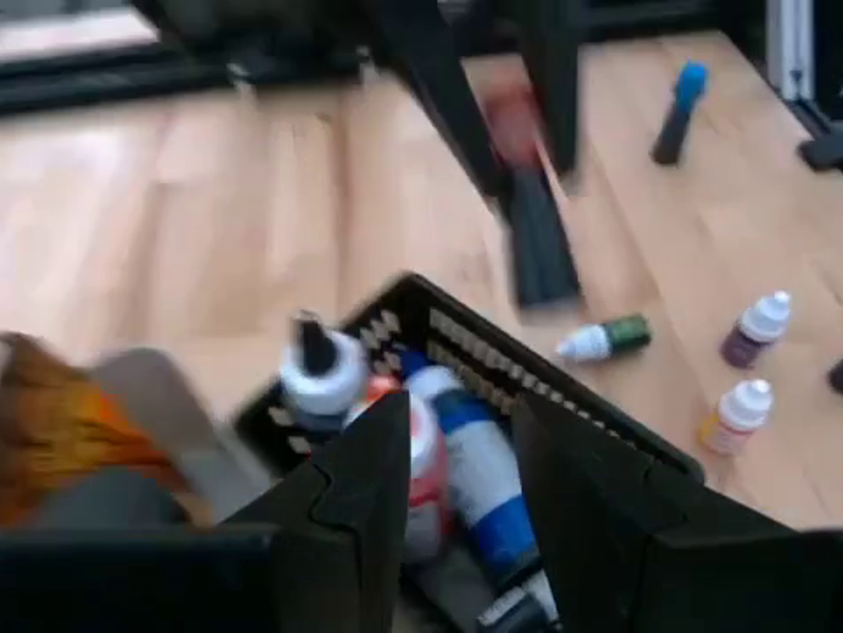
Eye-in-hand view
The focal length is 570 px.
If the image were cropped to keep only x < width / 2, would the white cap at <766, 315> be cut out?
Yes.

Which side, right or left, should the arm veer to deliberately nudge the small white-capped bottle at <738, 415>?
Right.

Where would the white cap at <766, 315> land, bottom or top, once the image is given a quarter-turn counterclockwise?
Top.

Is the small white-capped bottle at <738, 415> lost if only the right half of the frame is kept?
No.

